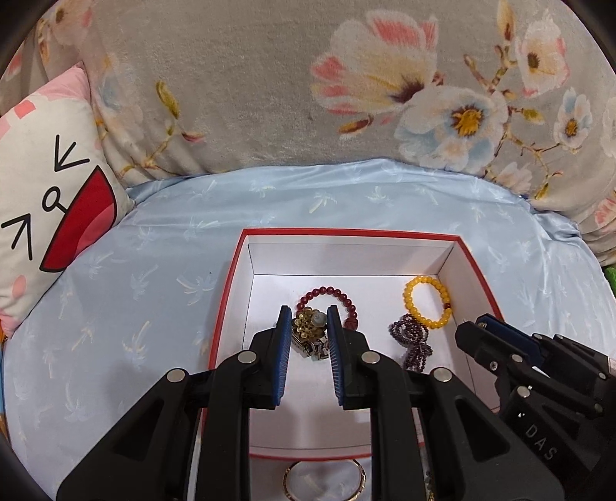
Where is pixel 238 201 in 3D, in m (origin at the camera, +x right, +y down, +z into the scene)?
(-0.100, -0.070, 0.327)

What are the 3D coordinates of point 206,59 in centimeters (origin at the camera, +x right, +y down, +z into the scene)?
(-13.8, -25.8, 22.1)

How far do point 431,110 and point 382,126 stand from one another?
0.086m

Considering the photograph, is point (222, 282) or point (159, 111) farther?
point (159, 111)

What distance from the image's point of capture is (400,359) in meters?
0.190

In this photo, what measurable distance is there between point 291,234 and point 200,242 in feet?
0.440

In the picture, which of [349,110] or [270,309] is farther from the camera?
[349,110]

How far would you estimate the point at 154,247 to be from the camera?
270mm

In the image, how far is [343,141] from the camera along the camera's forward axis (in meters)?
0.349

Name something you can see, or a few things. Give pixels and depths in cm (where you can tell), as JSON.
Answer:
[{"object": "red-rimmed white box", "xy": [231, 278], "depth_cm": 17.6}, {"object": "small gold-and-pearl earring", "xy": [308, 324]}, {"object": "cartoon-face pillow", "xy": [50, 185]}, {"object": "floral grey blanket", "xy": [270, 85], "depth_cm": 26.7}, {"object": "yellow bead bracelet", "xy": [427, 305]}, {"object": "dark red bead bracelet", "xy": [335, 293]}]

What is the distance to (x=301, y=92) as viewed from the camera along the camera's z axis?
279 millimetres

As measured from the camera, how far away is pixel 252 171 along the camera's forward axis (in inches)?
14.38

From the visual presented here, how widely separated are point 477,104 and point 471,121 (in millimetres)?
36

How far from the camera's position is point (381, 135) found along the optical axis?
0.339m

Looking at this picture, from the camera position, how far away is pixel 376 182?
359 mm

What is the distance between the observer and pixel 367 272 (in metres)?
0.255

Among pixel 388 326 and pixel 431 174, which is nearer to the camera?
pixel 388 326

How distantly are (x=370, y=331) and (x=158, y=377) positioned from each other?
207mm
